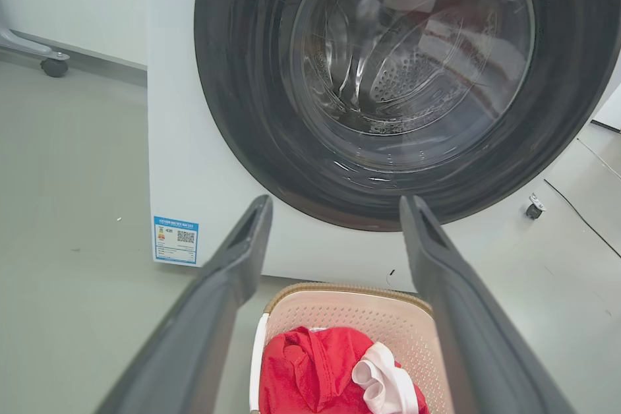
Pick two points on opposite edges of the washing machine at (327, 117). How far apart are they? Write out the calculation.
Real size: about 55.1 cm
Endpoints: (148, 117), (589, 117)
Size in the image = 589 - 148 = 441 px
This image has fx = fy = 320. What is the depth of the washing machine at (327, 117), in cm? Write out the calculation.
Distance = focal length * real size / size in the image = 320 * 55.1 / 441 = 40.0 cm
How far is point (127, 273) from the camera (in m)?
0.554
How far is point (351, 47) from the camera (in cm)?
39.5
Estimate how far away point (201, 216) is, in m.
0.494
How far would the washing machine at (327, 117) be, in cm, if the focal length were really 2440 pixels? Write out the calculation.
Distance = focal length * real size / size in the image = 2440 * 55.1 / 441 = 304.9 cm
